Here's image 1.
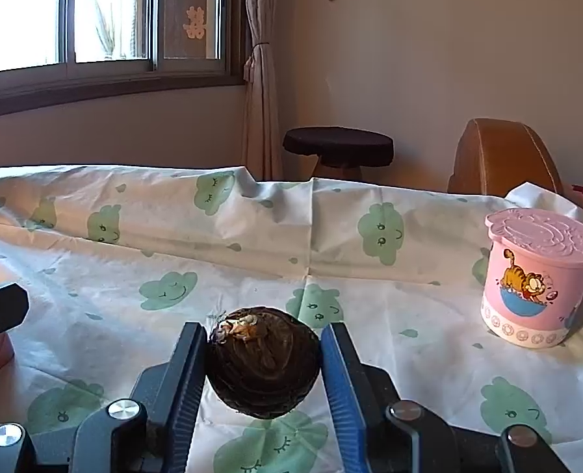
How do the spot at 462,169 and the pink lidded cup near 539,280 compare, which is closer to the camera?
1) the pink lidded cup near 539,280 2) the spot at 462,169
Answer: 1)
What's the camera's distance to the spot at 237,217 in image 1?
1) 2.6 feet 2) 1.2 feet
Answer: 2)
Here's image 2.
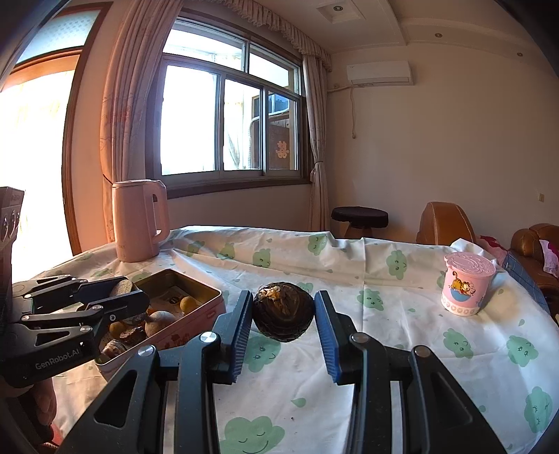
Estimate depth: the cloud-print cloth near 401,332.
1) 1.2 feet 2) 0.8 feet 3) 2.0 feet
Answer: 2)
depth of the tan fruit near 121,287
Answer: 0.5 feet
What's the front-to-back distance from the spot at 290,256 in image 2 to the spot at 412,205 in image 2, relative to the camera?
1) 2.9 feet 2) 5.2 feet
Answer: 2)
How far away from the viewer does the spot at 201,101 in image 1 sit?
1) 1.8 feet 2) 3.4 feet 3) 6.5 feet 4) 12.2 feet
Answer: 3)
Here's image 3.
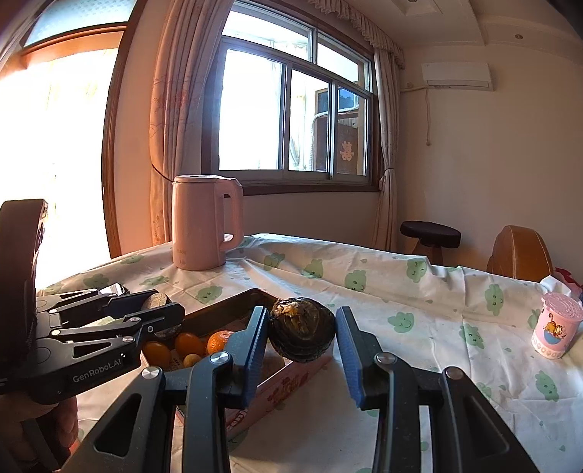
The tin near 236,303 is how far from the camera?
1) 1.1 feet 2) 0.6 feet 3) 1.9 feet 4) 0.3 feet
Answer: 1)
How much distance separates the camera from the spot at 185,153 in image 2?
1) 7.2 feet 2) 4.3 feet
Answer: 2)
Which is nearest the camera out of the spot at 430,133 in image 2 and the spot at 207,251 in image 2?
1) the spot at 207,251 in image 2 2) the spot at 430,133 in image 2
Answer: 1)
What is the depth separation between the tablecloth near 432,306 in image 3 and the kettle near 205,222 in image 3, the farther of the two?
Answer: 0.5 feet
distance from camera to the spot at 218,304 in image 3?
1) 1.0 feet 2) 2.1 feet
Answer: 1)
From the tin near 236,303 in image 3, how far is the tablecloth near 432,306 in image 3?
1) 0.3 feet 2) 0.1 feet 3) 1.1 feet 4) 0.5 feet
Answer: 3)
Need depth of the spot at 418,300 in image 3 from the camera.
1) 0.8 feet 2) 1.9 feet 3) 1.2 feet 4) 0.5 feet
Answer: 3)
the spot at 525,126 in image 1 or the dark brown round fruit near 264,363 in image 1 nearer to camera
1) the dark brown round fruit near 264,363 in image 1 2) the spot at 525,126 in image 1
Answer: 1)
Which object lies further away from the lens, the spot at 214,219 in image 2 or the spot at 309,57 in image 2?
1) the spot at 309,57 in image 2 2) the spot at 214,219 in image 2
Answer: 1)
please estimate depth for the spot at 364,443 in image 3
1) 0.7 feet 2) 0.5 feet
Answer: 2)
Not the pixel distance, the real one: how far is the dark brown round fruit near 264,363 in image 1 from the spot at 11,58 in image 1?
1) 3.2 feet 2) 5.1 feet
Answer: 2)
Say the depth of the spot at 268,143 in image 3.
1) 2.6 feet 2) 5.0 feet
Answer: 2)
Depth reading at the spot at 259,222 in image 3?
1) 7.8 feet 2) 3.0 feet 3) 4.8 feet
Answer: 3)
